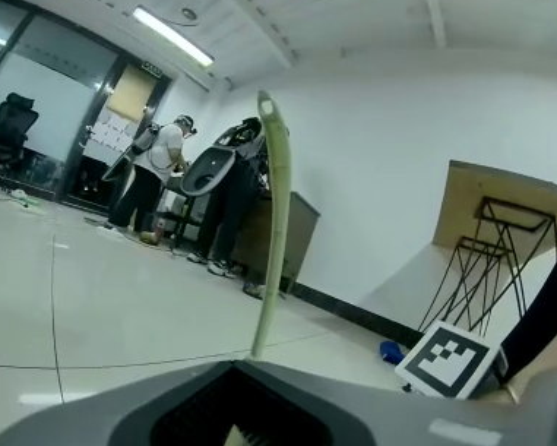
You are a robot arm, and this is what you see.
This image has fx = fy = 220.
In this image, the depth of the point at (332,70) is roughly 2.42 m.
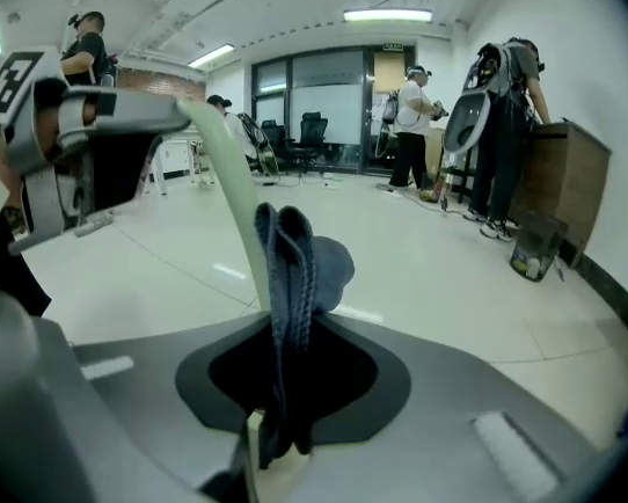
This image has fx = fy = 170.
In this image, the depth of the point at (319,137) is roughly 2.43 m.
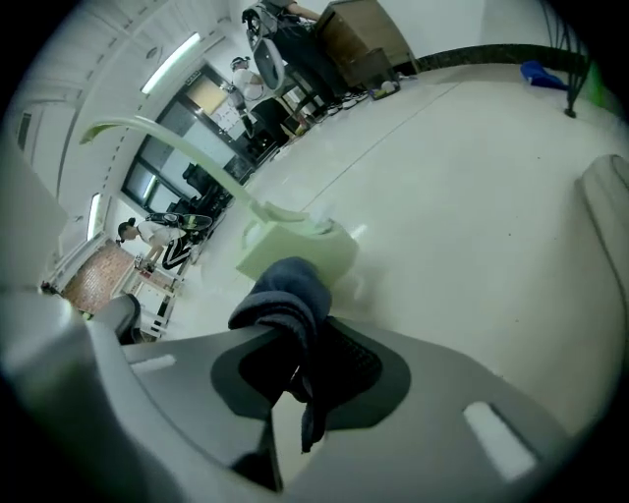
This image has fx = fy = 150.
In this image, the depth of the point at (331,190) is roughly 0.32 m.
